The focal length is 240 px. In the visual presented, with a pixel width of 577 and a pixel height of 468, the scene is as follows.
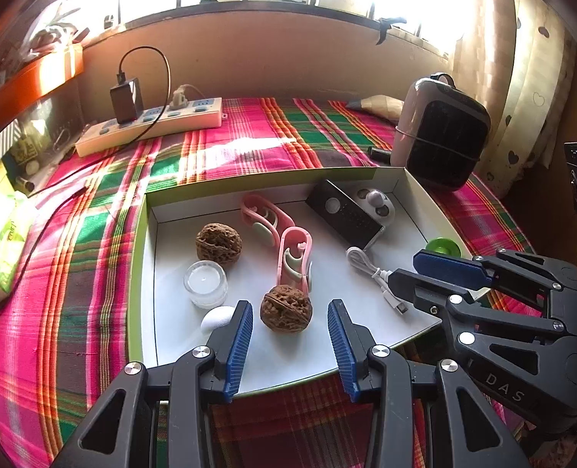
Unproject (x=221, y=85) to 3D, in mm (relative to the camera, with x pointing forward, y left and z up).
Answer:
(420, 143, 321)

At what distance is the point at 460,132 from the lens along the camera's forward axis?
0.19 metres

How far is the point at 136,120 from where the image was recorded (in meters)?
0.28

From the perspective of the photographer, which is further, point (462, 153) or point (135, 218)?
point (462, 153)

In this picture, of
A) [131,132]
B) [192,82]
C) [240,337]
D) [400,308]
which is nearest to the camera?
[240,337]

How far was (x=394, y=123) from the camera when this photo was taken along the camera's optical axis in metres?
0.40

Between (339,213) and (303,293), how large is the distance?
7.4 cm

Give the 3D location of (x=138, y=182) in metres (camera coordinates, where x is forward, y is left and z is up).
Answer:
(0.217, 0.164, 0.058)

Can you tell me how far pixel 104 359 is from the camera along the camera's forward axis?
105 millimetres

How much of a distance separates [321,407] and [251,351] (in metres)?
0.05

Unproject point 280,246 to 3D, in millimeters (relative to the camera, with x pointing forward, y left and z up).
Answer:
(164, 6, -9)

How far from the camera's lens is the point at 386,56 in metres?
0.41

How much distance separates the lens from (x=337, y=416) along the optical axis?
10.5 cm

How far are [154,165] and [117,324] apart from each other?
189mm

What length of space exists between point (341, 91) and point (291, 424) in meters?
0.60

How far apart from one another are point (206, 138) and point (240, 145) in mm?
54

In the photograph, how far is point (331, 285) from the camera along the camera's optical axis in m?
0.16

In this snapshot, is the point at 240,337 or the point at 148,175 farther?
the point at 148,175

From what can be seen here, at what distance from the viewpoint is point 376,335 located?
139mm

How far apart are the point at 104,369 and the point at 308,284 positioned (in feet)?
0.50

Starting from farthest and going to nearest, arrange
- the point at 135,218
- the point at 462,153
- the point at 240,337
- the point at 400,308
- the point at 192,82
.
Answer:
the point at 192,82 > the point at 462,153 > the point at 135,218 > the point at 400,308 > the point at 240,337

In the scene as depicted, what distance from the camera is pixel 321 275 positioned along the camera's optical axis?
0.17m

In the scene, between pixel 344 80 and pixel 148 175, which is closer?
pixel 148 175
